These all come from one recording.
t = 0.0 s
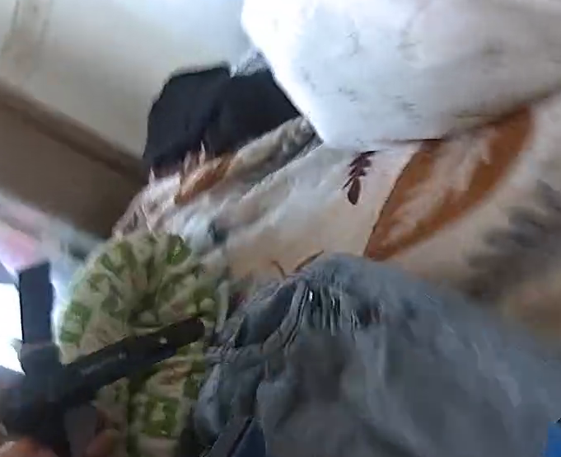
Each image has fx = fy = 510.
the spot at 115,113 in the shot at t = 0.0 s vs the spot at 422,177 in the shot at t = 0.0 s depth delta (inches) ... 32.2
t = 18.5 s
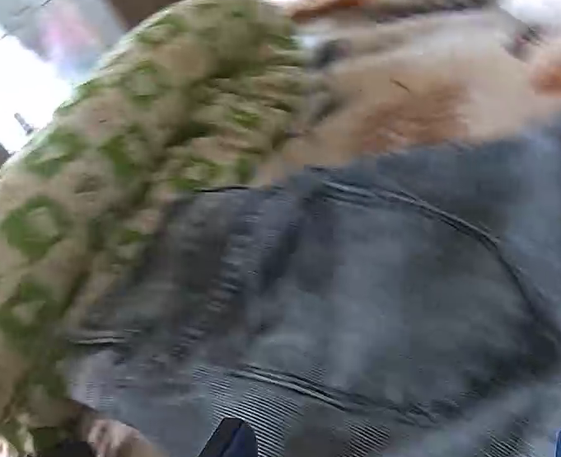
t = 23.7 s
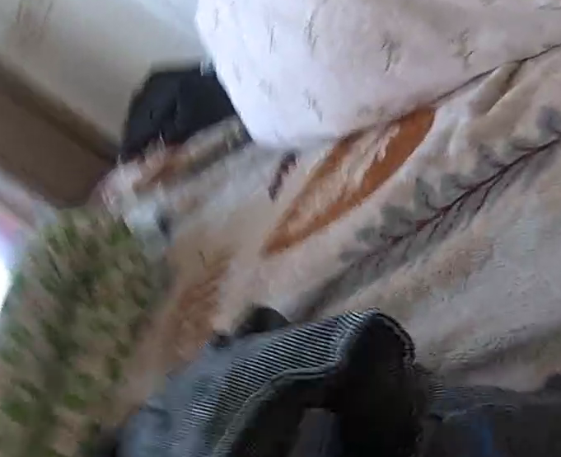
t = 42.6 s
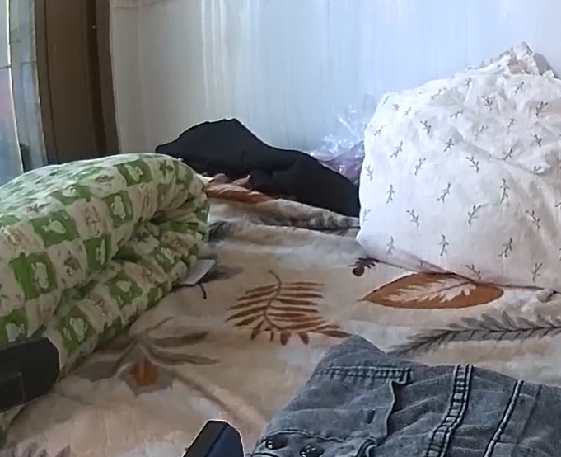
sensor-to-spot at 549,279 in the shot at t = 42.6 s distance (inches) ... 21.0
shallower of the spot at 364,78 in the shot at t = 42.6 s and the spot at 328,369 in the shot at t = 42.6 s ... spot at 328,369 in the shot at t = 42.6 s
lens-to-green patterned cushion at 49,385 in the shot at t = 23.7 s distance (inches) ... 18.7
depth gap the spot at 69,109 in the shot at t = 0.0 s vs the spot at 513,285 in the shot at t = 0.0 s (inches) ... 34.7
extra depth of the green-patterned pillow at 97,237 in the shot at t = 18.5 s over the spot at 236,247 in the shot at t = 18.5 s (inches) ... 2.5
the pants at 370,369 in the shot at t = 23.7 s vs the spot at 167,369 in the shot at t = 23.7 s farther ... spot at 167,369 in the shot at t = 23.7 s
